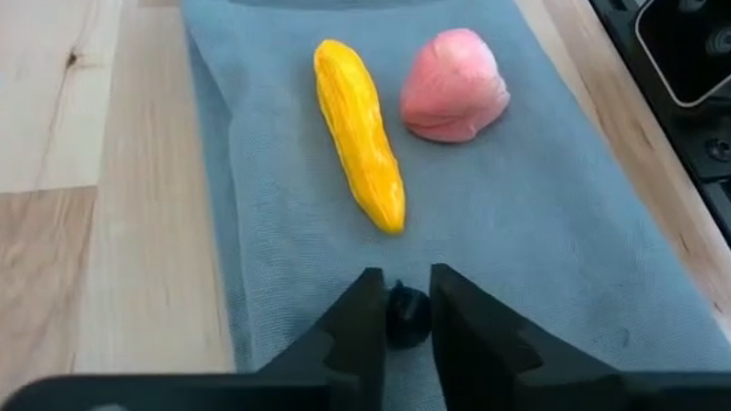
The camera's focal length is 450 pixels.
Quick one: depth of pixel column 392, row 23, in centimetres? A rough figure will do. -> 16 cm
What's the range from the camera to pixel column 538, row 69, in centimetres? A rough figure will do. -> 16 cm
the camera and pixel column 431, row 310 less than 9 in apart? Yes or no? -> yes
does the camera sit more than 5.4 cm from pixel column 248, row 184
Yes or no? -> yes
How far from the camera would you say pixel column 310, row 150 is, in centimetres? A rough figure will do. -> 13 cm
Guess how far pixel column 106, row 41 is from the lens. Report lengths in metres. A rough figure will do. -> 0.15 m
